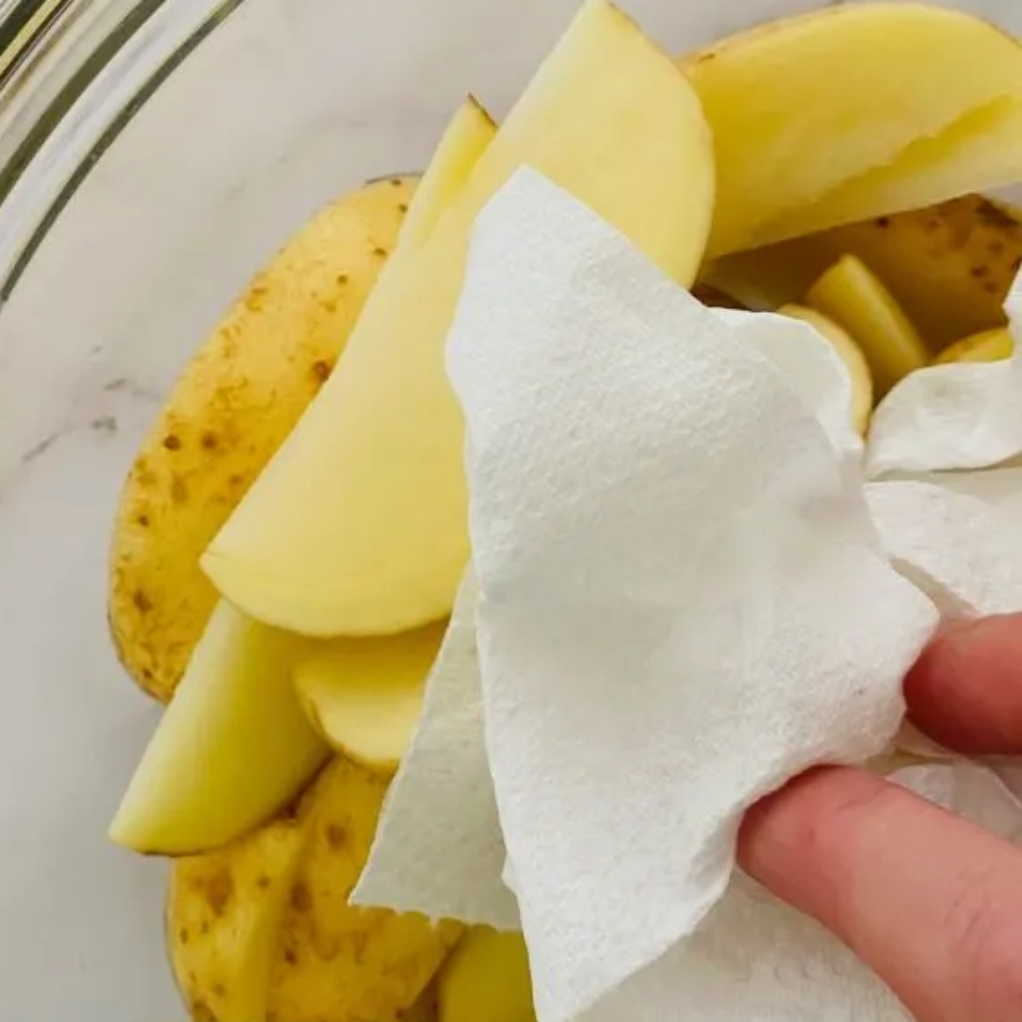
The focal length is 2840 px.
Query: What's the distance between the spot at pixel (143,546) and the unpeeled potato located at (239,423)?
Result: 2.1 cm
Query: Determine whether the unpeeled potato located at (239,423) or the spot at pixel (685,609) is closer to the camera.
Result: the spot at pixel (685,609)
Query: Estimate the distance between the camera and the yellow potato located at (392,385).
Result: 36.7 cm
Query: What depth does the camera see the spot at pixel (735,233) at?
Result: 39.1 cm
